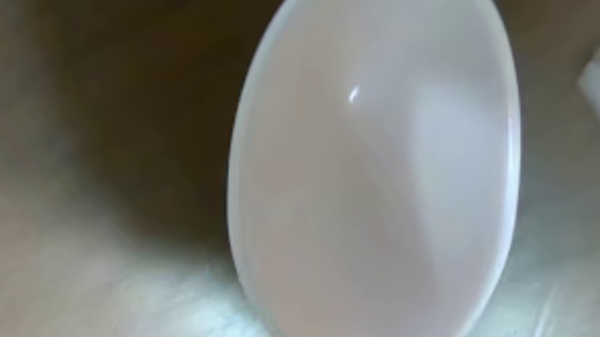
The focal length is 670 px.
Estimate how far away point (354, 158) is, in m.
0.08
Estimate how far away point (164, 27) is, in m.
0.08
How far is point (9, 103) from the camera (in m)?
0.08
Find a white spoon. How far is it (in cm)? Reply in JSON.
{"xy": [376, 127], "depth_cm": 7.8}
